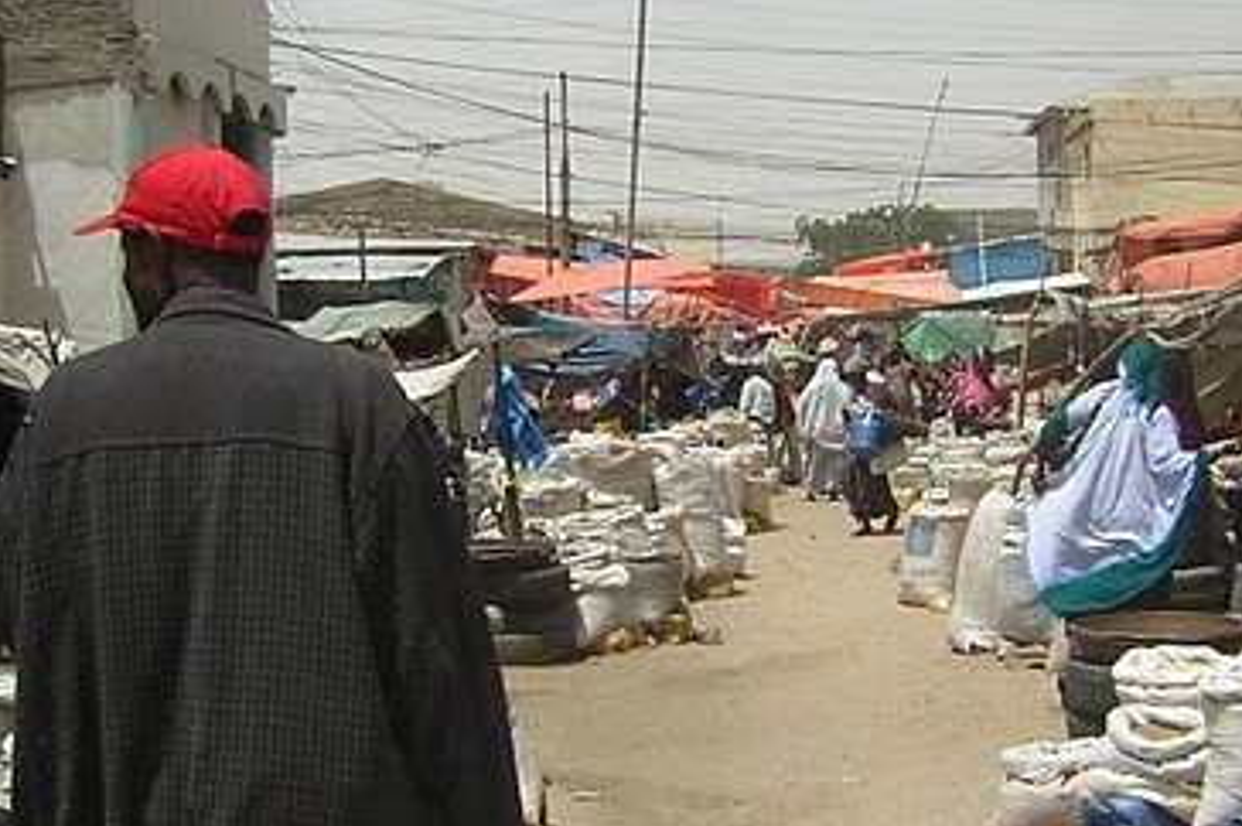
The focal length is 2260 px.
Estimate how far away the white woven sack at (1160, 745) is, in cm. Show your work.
Opposite edges: (1100, 741), (1207, 741)
Real span ≈ 39.0 cm
Span in the image = 1207 - 1100 = 107 px
Depth = focal length × real span / span in the image = 2260 × 39.0 / 107 = 823.7 cm
